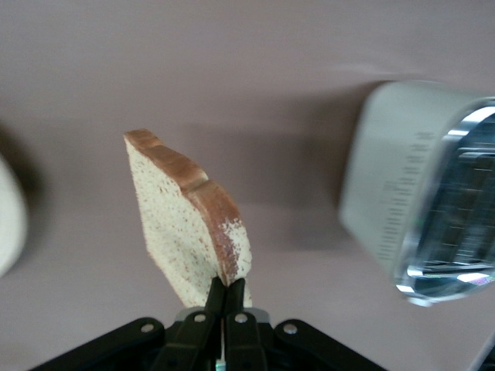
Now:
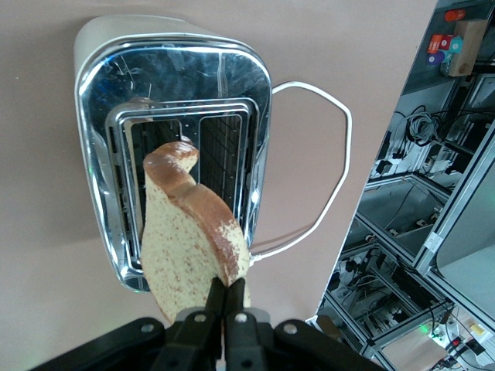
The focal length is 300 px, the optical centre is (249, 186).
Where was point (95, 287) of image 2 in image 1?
[298, 294]
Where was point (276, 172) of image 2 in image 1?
hidden
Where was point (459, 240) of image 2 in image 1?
out of view
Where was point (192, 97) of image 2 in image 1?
out of view
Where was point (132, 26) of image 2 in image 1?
[461, 90]
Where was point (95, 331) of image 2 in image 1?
hidden
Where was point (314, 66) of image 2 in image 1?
out of view
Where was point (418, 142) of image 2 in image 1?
out of view
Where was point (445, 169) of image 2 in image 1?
out of view
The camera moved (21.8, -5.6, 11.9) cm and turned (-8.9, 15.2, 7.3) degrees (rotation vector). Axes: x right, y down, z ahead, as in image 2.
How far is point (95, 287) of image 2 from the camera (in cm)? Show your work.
In image 1: (298, 294)
Lens distortion: small
With the camera's turn undone = (298, 294) rotated by (8.9, -15.2, -7.3) degrees = (227, 241)
Shift in x = 227 − 95 = 132 px
Pixels from centre = 227 − 249 = -22 px
Depth = (focal length × move right − pixels from centre × move ahead) ÷ shift = (300 × 21.8 − (-22) × 11.9) ÷ 132 = (6540 − (-261.8)) ÷ 132 = 6801.8 ÷ 132 = 51.5 cm
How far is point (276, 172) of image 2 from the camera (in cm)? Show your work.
In image 1: hidden, so can't triangulate
Depth by eye ≈ 55.3 cm
